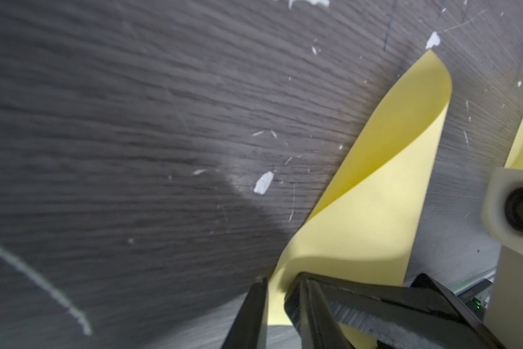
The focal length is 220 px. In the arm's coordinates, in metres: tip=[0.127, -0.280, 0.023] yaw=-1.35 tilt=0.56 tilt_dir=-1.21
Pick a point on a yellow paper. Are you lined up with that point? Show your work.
Yellow paper: at (352, 242)
Going straight down, the gripper lands at: (267, 281)
Gap right in the picture ≈ 0.040 m
Gap up in the picture ≈ 0.014 m
Picture right, in the arm's axes = (cos(yaw), sin(yaw)) = (cos(-1.35), sin(-1.35)) = (0.219, -0.976)
Picture up, in the arm's axes = (-sin(yaw), cos(yaw)) = (0.976, 0.219)
Move = gap right · picture right + gap up · picture up = 0.040 · (0.219, -0.976) + 0.014 · (0.976, 0.219) = (0.022, -0.036) m
New position = tip + move = (0.127, -0.280) + (0.022, -0.036) = (0.149, -0.316) m
Length of the move = √(0.022² + (-0.036)²) = 0.042 m
Lined up (within 0.02 m)? 0.042 ≥ 0.02, so no
